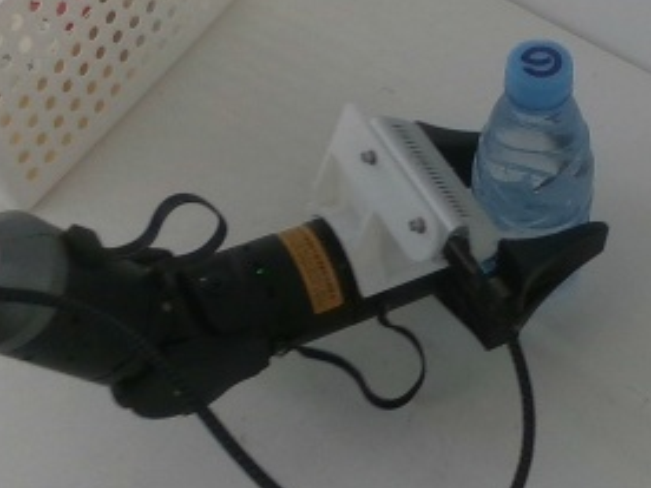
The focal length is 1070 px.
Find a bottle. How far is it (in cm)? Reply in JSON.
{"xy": [534, 154], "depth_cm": 52.5}
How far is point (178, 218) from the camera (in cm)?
66.3
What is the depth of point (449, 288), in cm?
52.4
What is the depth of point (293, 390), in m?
0.607
